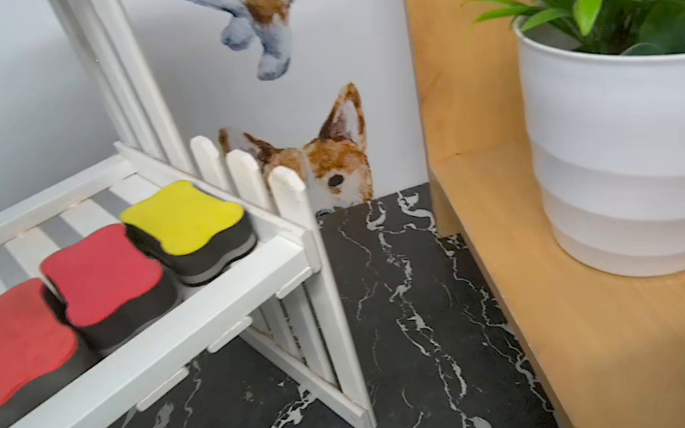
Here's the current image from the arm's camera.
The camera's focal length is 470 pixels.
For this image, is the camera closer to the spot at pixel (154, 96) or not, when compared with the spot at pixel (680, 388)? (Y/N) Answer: N
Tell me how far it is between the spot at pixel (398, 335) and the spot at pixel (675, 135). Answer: 0.228 m
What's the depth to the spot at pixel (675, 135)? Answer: 0.170 m
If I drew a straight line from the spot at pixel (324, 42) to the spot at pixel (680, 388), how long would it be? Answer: 0.393 m
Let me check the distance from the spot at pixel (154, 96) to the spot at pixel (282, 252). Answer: 0.120 m
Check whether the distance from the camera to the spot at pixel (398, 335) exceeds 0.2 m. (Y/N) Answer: Y
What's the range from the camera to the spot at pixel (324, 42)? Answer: 0.464 m
